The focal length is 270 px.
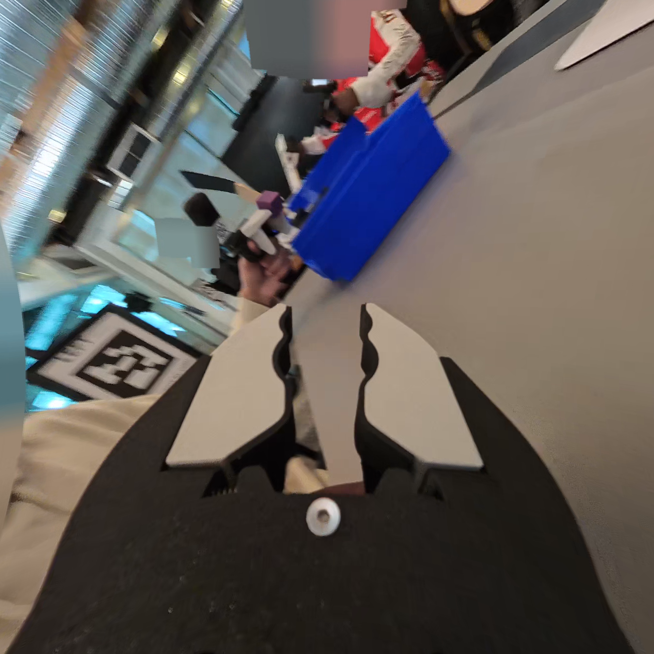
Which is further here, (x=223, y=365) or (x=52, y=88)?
(x=52, y=88)

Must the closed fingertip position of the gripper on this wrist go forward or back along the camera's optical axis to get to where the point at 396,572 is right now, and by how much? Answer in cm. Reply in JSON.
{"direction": "back", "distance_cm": 10.1}

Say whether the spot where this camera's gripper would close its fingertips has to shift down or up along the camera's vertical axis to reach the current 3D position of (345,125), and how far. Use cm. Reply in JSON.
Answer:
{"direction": "up", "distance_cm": 71.6}

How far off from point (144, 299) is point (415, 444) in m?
4.175

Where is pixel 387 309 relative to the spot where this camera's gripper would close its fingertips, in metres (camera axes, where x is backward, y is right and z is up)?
(-0.182, 0.072, 0.011)

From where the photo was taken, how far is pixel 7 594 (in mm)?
202

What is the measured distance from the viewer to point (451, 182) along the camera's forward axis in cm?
38.3

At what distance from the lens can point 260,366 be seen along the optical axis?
0.089m

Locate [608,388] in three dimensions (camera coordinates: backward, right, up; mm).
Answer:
(-125, 129, -28)

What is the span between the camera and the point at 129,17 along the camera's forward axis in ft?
7.680

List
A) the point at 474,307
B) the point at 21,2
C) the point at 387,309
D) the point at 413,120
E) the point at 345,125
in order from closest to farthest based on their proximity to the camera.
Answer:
the point at 474,307
the point at 387,309
the point at 413,120
the point at 345,125
the point at 21,2

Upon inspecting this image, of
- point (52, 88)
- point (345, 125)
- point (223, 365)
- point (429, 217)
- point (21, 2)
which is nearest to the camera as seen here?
point (223, 365)

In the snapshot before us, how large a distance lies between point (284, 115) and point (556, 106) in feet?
13.654

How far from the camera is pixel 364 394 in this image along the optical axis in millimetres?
79

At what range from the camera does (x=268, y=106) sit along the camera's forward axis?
3465mm

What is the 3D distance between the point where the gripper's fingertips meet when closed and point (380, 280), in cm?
25.5

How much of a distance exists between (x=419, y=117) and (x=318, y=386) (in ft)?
1.379

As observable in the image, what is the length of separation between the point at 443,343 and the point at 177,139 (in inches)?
227.27

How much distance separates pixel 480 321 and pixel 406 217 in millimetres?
288

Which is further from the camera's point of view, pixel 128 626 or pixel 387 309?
pixel 387 309

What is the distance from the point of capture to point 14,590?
0.674 ft

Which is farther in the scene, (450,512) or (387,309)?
(387,309)

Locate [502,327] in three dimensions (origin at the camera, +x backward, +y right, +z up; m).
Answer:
(-0.187, 0.120, 0.000)

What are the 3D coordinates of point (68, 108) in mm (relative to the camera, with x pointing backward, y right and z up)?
(-2435, -2290, 1939)

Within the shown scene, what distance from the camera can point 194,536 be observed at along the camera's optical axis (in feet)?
0.153

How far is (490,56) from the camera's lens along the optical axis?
0.573 m

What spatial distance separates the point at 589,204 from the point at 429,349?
19.3cm
